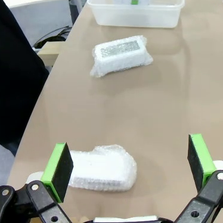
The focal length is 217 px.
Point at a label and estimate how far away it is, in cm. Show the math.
Pixel: (120, 48)
Opposite edges: (100, 53), (137, 44)
Apparent size = √((137 - 100)² + (53 - 44)²) = 38 px
Real size ≈ 10.8 cm
Distance = focal length × real size / apparent size = 217 × 10.8 / 38 = 61.7 cm
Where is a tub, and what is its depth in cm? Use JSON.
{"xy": [170, 17], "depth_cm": 68.0}
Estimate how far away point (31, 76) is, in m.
0.650
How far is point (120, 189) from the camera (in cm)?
38.2
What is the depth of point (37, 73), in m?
0.680
